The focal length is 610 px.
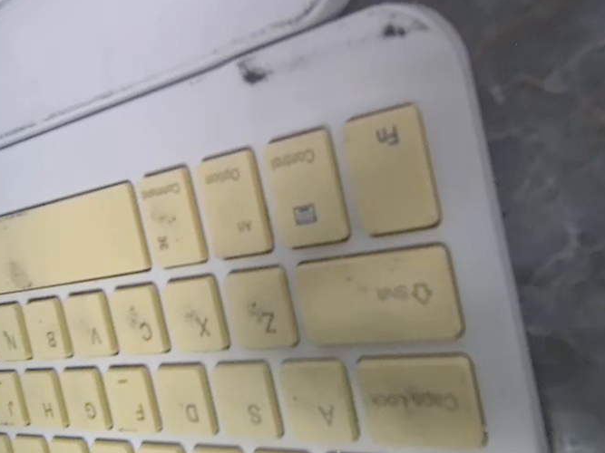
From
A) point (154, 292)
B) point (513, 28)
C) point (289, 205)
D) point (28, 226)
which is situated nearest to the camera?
point (513, 28)

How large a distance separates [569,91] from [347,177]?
0.120ft

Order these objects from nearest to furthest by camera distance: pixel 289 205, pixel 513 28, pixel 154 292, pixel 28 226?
pixel 513 28 → pixel 289 205 → pixel 154 292 → pixel 28 226

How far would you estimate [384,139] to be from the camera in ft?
0.315

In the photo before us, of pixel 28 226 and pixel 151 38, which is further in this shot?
pixel 28 226

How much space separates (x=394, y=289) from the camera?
0.101m

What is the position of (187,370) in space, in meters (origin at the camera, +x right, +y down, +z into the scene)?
(-0.024, 0.028, 0.130)

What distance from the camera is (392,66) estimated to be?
3.66 inches

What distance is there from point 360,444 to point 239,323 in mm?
31

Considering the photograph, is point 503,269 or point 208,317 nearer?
point 503,269

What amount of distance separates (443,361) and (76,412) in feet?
0.321

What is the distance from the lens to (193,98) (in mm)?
115

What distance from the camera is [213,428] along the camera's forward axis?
129 mm

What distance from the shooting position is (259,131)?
109 millimetres

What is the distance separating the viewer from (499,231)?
0.298ft

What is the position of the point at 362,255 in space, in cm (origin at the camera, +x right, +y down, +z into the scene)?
(1.0, 0.4, 10.3)

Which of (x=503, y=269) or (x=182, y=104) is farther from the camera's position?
(x=182, y=104)

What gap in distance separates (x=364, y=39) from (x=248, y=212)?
0.122ft

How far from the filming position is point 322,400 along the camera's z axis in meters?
0.113

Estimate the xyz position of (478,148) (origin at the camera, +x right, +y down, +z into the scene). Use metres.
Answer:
(0.026, -0.011, 0.089)

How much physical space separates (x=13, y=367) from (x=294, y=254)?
98 millimetres

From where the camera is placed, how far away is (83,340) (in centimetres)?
14.7

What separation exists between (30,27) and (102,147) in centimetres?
3.2
